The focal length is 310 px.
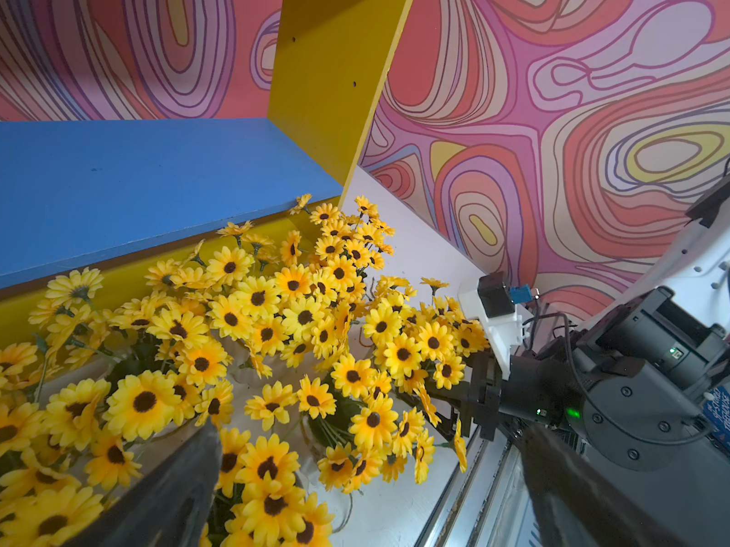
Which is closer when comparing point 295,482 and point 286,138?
point 295,482

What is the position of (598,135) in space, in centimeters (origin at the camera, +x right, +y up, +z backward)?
(44.9, 25.0, -57.7)

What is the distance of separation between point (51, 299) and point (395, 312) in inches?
11.36

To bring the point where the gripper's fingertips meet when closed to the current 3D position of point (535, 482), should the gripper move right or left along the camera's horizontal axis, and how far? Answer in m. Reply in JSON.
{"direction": "right", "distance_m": 0.047}

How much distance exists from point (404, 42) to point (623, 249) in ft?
2.18

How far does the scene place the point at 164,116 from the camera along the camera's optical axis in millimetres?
600

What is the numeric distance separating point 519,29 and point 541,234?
0.40 m

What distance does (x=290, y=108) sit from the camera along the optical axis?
0.50m

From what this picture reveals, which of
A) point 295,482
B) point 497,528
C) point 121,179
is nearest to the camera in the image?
point 295,482

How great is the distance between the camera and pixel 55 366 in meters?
0.22

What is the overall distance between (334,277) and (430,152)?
59.3 centimetres

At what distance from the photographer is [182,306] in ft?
0.86

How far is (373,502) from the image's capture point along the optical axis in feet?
1.11

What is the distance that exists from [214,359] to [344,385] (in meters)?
0.10

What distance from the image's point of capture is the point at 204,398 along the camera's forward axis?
8.78 inches

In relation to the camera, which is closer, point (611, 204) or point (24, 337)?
point (24, 337)

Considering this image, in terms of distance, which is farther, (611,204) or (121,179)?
(611,204)

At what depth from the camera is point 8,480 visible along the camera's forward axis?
0.568ft

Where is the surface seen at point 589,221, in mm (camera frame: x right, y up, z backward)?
(471, 103, -632)

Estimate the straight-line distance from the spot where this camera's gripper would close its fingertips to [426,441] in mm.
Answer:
205

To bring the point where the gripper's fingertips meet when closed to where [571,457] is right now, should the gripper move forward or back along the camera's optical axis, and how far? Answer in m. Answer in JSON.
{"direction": "back", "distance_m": 0.020}

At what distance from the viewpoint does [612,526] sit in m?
0.06

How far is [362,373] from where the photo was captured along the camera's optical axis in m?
0.27

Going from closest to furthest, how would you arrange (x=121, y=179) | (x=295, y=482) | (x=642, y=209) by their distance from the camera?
(x=295, y=482) < (x=121, y=179) < (x=642, y=209)

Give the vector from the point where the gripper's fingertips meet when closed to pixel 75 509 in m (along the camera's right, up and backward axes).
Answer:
(-0.155, -0.068, -0.070)

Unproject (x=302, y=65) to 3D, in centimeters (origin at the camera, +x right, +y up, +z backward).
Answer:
(-9.2, 29.0, -45.2)

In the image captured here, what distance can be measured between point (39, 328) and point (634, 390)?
46.5 centimetres
